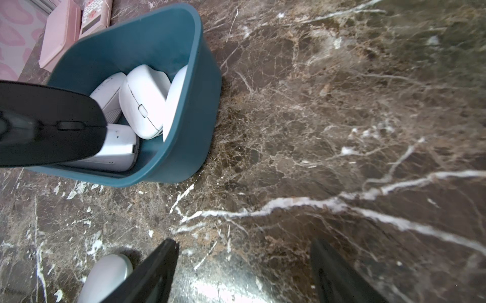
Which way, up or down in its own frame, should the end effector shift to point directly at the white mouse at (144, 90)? up
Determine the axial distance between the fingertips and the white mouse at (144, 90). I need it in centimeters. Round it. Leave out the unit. 15
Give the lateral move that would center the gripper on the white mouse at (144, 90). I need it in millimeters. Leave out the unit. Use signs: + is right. -116
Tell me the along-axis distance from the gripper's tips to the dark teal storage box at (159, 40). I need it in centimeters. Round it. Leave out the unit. 17
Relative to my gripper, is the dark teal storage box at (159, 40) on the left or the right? left
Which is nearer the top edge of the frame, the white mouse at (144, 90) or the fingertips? the white mouse at (144, 90)
